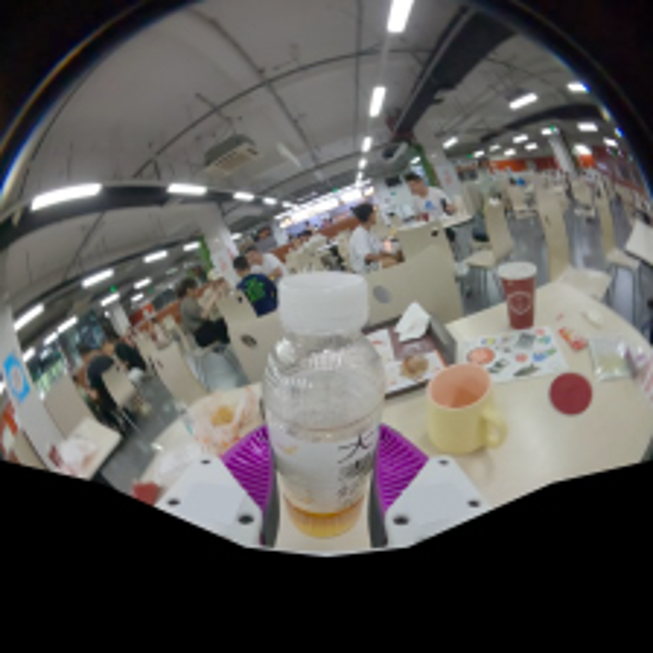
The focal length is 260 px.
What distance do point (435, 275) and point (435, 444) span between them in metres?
0.66

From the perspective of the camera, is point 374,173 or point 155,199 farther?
point 374,173

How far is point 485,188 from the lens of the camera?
4.72 meters

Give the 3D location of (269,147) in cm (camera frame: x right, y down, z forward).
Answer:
(-131.7, -410.3, 468.9)

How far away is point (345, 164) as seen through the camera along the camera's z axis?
689.5 centimetres

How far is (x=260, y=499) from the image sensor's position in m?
0.07

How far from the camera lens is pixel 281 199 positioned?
7.64 metres

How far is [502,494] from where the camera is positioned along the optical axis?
18.2cm

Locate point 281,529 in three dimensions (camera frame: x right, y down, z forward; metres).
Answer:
(-0.062, 0.276, 0.257)

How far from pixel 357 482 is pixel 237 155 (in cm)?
485.8

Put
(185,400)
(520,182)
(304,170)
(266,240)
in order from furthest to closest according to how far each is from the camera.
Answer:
1. (266,240)
2. (304,170)
3. (520,182)
4. (185,400)

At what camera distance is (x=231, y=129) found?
11.241 ft

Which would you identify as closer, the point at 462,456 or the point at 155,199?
the point at 462,456

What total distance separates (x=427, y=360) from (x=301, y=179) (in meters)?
8.07

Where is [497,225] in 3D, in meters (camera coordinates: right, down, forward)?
(1.287, -0.754, 1.495)

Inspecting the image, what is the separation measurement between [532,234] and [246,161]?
18.149 ft

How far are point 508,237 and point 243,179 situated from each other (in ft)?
20.98

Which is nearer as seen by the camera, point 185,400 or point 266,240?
point 185,400

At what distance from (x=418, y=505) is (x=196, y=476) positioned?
0.273 feet

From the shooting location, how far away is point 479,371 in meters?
0.28

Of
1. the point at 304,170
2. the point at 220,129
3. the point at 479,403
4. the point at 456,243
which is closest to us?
the point at 479,403

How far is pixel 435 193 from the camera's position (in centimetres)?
225.7

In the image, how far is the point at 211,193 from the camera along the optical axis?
4.80 metres
